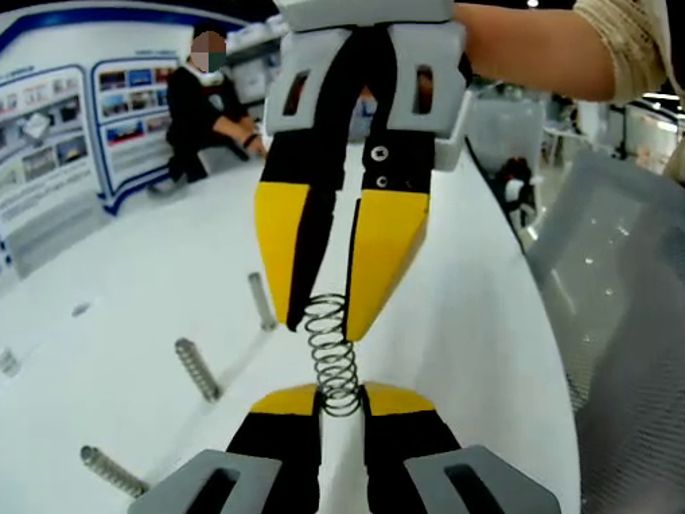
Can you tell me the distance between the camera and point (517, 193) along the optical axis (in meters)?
0.850

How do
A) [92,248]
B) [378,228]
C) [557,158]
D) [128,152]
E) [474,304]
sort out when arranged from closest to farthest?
[378,228], [474,304], [92,248], [128,152], [557,158]

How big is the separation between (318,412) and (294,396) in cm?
1.3

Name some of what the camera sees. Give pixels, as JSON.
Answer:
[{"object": "spring", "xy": [333, 354]}]

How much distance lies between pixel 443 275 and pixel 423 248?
0.068 meters

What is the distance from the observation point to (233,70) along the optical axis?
2.498 metres

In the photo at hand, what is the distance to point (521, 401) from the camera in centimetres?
15.3

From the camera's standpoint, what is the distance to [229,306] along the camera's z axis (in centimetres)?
29.6

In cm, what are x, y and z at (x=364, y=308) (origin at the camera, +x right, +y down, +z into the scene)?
(0.6, 1.5, 8.4)

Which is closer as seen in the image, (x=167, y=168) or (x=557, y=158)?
(x=167, y=168)

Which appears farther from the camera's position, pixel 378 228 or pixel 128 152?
pixel 128 152

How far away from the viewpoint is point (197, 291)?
1.077 ft

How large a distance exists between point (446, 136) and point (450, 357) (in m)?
0.178

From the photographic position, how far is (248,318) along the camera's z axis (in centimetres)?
27.5

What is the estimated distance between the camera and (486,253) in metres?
0.335

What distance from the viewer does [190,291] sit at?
1.084 ft

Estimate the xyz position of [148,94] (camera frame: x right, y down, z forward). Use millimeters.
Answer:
(-1617, -1353, 1696)

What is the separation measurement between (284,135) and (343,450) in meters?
0.174
